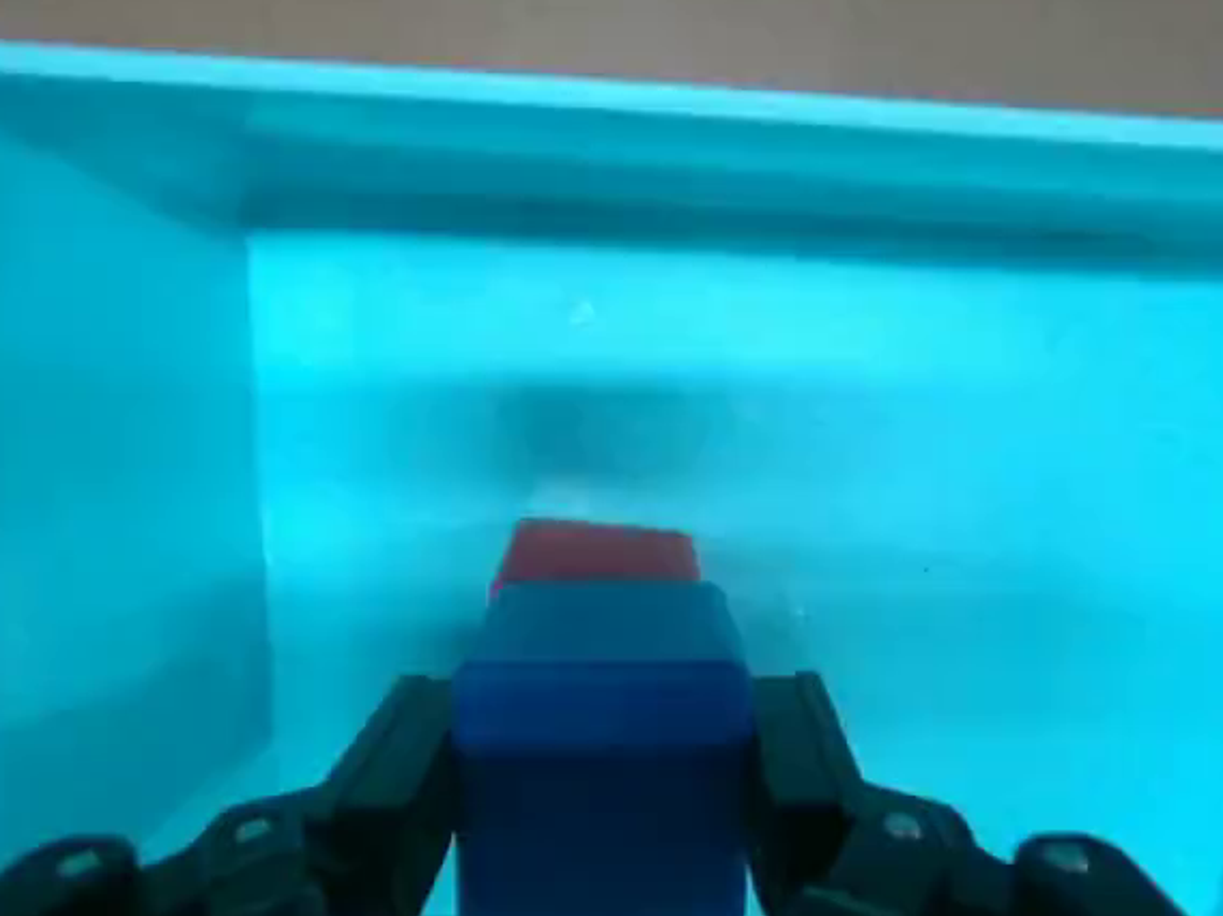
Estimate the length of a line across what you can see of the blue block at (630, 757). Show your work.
Physical span ≈ 4.1 cm
Endpoints: (463, 757), (740, 757)
Span in pixels = 740 - 463 = 277 px
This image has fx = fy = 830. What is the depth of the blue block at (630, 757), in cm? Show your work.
Depth = focal length * physical span / span in pixels = 830 * 4.1 / 277 = 12.3 cm
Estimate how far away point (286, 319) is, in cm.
21.9
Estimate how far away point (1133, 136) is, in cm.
12.0
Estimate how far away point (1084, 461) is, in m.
0.23
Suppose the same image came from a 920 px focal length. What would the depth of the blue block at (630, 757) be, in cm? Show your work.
Depth = focal length * physical span / span in pixels = 920 * 4.1 / 277 = 13.6 cm
